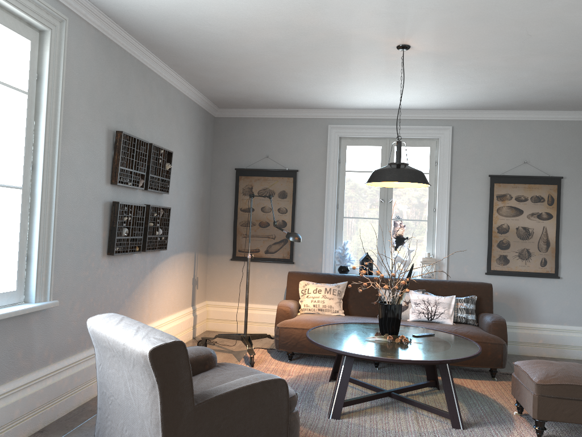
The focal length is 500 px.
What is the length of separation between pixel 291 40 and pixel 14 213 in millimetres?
2296

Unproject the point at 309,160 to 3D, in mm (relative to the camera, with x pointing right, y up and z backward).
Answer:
(224, 661, -6120)

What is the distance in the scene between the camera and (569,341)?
5.56 metres

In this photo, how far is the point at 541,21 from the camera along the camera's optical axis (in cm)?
335

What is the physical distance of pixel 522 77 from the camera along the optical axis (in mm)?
4509

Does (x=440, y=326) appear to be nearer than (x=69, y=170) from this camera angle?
No

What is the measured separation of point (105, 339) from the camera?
95.6 inches

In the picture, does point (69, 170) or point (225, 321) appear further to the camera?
point (225, 321)

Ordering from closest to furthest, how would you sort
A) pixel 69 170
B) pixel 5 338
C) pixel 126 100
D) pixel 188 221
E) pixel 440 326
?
pixel 5 338 → pixel 69 170 → pixel 126 100 → pixel 440 326 → pixel 188 221

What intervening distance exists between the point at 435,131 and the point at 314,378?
10.5 ft

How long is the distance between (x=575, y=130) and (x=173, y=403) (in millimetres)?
5399

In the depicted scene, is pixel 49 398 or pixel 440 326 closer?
pixel 49 398

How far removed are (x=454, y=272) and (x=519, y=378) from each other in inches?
93.1

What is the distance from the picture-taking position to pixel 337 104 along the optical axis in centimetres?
577

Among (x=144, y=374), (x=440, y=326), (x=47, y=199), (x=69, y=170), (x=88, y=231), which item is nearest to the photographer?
(x=144, y=374)

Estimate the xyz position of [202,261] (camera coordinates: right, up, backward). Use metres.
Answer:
(-1.07, -0.56, -6.06)

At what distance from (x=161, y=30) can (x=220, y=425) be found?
2865mm

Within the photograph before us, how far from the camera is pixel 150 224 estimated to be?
4.43 meters

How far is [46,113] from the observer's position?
3058 millimetres

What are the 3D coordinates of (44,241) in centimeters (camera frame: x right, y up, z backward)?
(-151, -16, -308)

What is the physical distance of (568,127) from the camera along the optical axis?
223 inches

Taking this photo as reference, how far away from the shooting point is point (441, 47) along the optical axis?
12.8 feet

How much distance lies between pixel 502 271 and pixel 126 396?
15.1 feet
